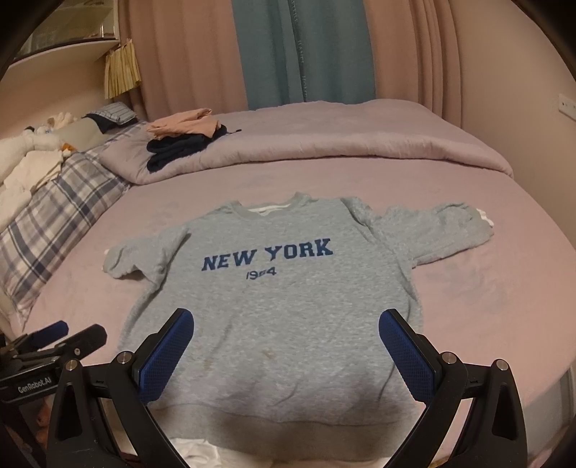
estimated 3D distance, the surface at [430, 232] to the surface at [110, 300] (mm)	620
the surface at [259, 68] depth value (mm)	1024
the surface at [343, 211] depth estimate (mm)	416
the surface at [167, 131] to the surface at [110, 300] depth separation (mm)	326
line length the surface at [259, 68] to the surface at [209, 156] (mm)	846
